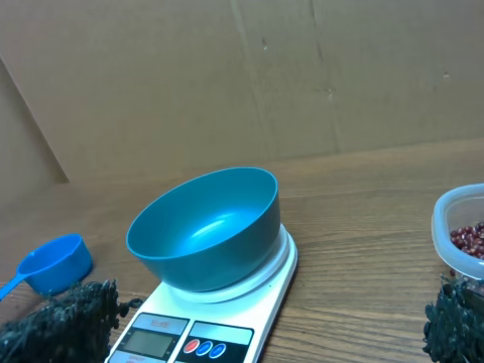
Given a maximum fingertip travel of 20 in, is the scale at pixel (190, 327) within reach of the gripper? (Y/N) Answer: Y
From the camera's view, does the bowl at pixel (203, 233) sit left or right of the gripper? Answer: left
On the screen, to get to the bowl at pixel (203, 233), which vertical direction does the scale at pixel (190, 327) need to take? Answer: up
